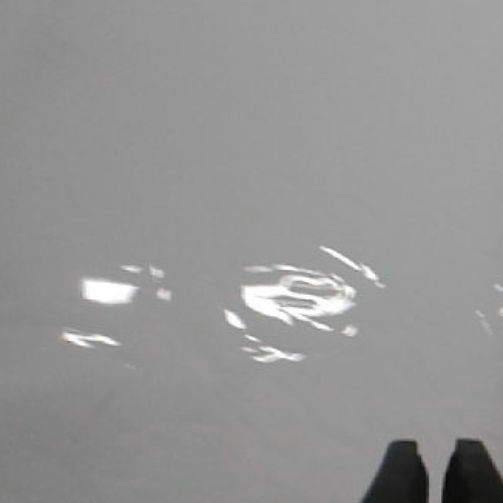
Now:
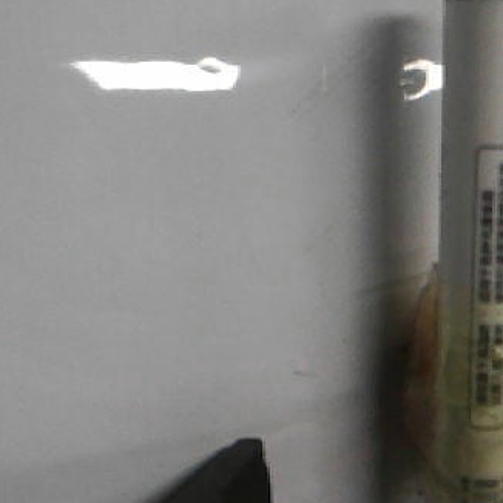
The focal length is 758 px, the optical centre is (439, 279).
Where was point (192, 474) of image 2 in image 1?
on the gripper
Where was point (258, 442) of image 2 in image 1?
on the gripper
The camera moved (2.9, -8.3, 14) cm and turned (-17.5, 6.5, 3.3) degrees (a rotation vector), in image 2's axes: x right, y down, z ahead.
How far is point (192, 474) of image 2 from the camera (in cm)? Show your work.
In image 1: it moves with the camera, so can't triangulate
Depth ≈ 10.8 cm
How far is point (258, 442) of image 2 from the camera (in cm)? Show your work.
In image 1: it moves with the camera, so can't triangulate
Depth ≈ 10.6 cm
